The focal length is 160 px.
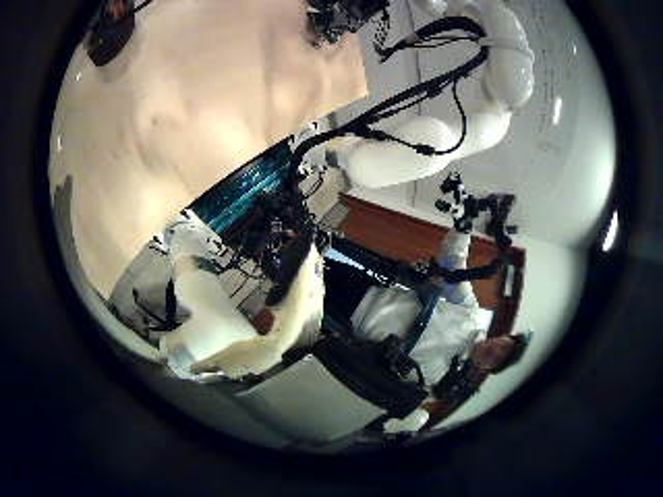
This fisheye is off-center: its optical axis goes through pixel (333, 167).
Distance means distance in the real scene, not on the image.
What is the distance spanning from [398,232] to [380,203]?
37.2cm

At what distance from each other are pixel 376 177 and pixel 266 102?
307 millimetres

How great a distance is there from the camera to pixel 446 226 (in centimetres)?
118.4

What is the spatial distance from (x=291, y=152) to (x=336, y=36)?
404mm

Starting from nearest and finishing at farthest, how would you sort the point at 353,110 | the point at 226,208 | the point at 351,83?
the point at 226,208 < the point at 351,83 < the point at 353,110

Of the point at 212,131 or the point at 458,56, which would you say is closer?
the point at 212,131

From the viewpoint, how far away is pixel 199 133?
249 mm

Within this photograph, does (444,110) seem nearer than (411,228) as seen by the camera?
Yes

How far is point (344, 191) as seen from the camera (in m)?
2.01

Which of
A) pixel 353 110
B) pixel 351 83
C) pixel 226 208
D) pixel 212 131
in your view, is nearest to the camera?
pixel 212 131

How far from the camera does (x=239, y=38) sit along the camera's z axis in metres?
0.25

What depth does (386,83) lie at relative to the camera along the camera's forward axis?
3.316 ft

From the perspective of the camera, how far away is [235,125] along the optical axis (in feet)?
1.00

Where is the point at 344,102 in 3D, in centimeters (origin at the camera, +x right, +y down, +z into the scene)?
(4.2, -25.3, 57.8)

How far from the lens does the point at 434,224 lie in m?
1.25

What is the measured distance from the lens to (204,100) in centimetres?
23.9

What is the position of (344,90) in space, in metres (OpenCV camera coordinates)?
(0.042, -0.297, 0.560)

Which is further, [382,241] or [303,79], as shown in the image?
[382,241]

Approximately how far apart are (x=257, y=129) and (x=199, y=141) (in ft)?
0.45

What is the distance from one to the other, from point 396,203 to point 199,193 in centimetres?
164.7

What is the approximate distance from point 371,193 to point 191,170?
5.614 feet

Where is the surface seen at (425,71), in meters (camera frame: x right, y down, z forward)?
(0.574, -0.604, 0.792)

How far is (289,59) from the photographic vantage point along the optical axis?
360 millimetres
